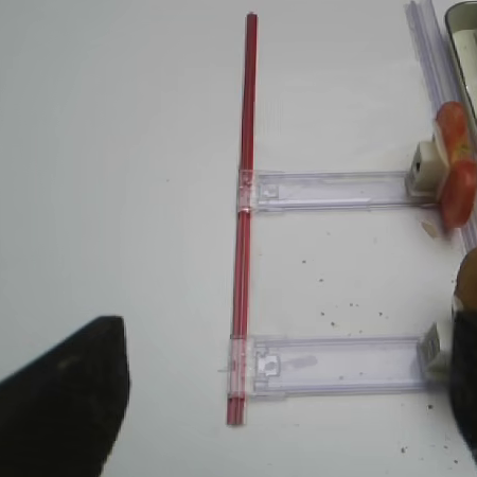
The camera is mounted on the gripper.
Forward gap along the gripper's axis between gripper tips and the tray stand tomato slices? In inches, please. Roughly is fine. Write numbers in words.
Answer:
ten inches
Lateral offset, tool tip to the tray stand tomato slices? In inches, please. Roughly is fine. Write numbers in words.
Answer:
five inches right
